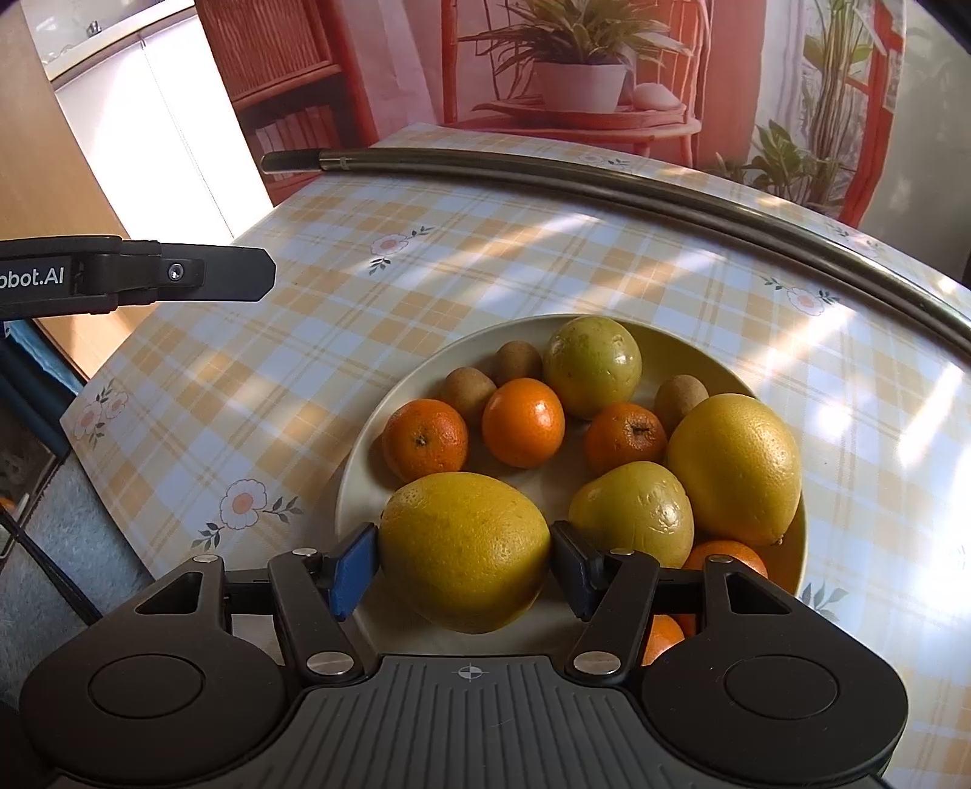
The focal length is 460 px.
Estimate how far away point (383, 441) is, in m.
0.196
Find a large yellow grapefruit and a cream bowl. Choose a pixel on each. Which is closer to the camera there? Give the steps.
Large yellow grapefruit: at (465, 541), depth ≈ 11.7 cm
Cream bowl: at (686, 349), depth ≈ 20.4 cm
Comparison: 11.7 < 20.4
Closer to the camera: large yellow grapefruit
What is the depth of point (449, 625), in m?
0.119
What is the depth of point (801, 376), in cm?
21.8
